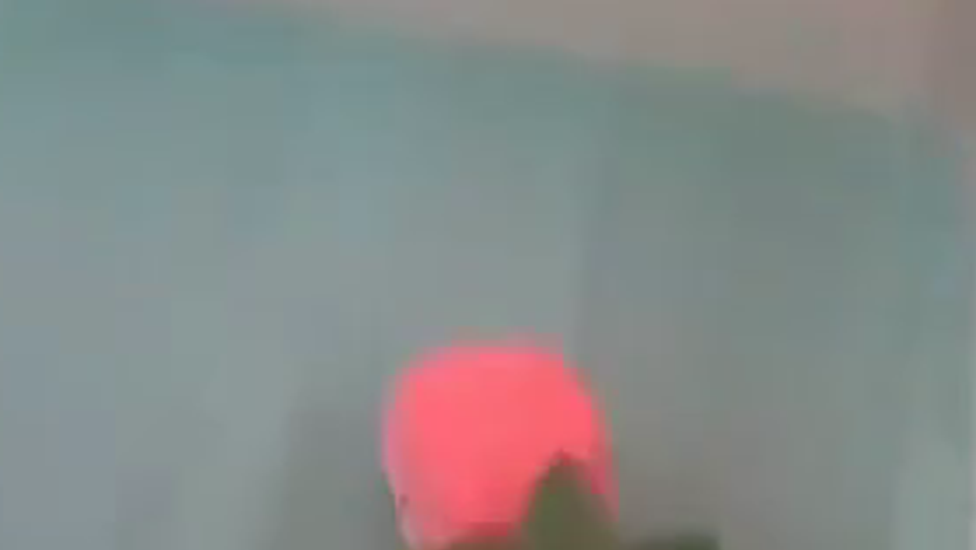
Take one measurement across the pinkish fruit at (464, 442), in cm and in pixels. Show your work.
Real size: about 2.5 cm
Opposite edges: (387, 462), (597, 408)
Size in pixels = sqrt((597 - 387)^2 + (462 - 408)^2) = 217 px
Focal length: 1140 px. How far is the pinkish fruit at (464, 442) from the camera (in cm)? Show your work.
Distance from the camera = focal length * real size / size in pixels = 1140 * 2.5 / 217 = 13.1 cm
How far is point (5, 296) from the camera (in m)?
0.155
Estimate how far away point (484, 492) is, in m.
0.126
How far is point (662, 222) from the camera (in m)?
0.167
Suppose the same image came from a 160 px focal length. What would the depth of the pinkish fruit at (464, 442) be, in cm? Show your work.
Distance from the camera = focal length * real size / size in pixels = 160 * 2.5 / 217 = 1.8 cm
